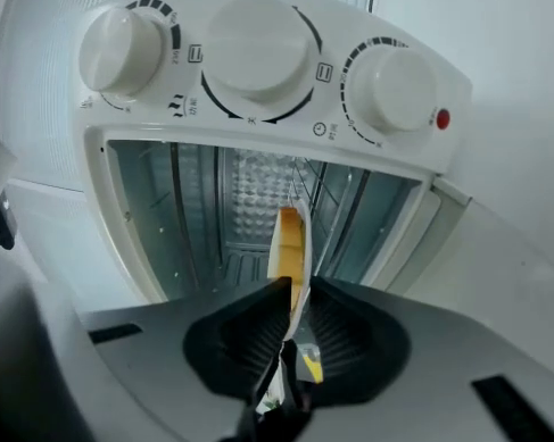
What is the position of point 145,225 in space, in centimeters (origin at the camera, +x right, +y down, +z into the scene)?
(-11.8, 0.8, 13.7)

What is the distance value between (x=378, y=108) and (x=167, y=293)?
253 millimetres

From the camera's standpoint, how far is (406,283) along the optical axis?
141mm

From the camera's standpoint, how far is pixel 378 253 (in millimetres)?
151

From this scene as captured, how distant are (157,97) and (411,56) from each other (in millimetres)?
112

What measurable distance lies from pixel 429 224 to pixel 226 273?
388 mm

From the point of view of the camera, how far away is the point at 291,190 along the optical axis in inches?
14.87

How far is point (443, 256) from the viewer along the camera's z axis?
104 mm

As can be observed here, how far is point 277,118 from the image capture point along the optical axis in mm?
68

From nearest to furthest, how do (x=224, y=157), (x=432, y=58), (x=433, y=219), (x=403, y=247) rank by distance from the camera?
(x=432, y=58)
(x=433, y=219)
(x=403, y=247)
(x=224, y=157)

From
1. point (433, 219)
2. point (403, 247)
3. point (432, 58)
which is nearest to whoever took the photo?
point (432, 58)

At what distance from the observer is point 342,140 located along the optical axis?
0.242ft

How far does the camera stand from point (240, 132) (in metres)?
0.072

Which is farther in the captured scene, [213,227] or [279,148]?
[213,227]

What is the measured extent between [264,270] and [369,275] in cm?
28.7

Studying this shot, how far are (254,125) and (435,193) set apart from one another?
0.435 feet

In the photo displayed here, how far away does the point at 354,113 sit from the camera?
0.214 ft

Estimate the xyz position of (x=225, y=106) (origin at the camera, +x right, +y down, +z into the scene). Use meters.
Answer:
(-0.024, -0.049, 0.064)

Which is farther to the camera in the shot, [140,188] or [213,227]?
[213,227]

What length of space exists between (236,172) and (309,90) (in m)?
0.315

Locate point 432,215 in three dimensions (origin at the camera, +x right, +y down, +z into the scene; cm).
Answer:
(11.9, 0.0, 10.2)

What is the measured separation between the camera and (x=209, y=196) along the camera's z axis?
320 mm

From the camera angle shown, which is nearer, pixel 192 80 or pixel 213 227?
pixel 192 80
